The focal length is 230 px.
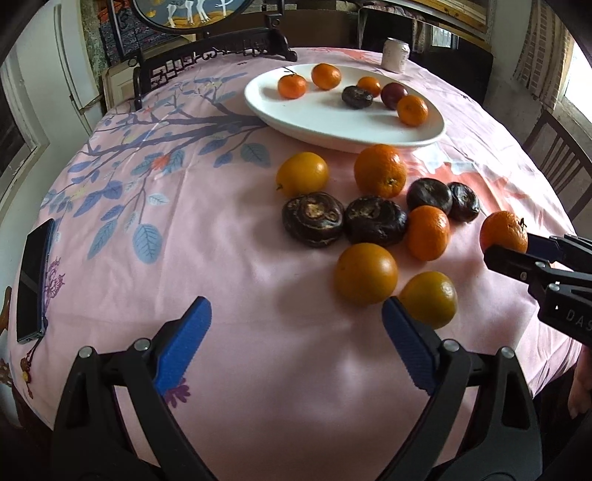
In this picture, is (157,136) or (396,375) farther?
(157,136)

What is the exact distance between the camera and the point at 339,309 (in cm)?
13.0

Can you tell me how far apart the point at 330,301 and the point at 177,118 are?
0.325 metres

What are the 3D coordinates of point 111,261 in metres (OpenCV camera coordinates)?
(-0.156, 0.023, 0.145)

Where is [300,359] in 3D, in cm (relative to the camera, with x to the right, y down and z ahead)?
(0.2, 6.9, 11.3)

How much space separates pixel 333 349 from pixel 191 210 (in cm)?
14.9

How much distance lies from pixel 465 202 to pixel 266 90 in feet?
0.906

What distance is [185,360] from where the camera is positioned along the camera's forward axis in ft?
0.251

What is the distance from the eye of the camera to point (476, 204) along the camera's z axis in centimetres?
15.6

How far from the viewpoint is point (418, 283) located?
11.3cm

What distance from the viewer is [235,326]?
124 mm

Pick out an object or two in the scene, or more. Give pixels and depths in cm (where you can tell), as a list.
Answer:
- yellowish orange (428, 300): 10.4 cm
- white plate (344, 129): 22.9 cm
- dark phone (34, 281)

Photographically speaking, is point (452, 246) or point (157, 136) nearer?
point (452, 246)

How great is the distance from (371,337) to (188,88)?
487mm

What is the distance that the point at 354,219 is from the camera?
0.486ft

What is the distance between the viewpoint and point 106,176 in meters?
0.213

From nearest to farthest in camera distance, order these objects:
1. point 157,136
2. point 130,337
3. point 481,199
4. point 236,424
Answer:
point 236,424, point 130,337, point 481,199, point 157,136

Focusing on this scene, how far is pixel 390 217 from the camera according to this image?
142mm
